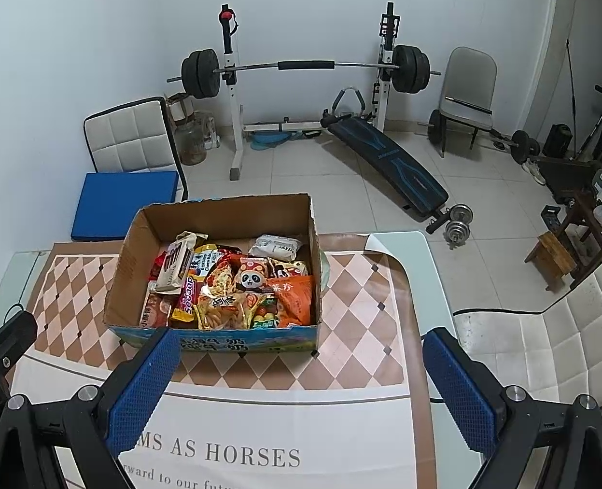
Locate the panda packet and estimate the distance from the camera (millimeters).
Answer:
(249, 280), 521 millimeters

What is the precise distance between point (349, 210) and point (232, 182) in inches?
33.41

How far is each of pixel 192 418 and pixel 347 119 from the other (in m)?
2.189

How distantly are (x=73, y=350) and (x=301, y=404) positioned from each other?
1.609 feet

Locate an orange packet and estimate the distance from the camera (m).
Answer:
[295,300], 0.461 m

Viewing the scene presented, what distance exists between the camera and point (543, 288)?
136.7cm

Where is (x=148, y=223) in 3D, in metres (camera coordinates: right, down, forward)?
(-0.325, -0.045, 0.579)

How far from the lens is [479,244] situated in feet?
5.285

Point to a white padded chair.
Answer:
[592,336]

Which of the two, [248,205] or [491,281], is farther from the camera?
[491,281]

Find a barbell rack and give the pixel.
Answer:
[231,95]

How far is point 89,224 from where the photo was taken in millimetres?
995

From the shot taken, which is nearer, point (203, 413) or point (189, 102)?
point (203, 413)

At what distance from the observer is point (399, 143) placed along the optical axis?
229.1 centimetres

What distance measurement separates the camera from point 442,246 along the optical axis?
1.618m

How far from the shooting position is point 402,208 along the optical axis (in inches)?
72.01

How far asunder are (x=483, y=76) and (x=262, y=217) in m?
2.304

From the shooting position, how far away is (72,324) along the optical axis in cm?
50.9

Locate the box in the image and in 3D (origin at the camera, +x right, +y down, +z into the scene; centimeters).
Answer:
(128, 263), at (-32.6, 3.7, 49.8)

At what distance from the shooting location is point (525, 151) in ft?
6.856

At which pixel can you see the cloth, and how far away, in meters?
(351, 327), 0.514 meters

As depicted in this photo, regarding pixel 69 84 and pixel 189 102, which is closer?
pixel 69 84

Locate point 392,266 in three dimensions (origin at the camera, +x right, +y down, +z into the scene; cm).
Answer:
(18.7, 4.5, 59.1)
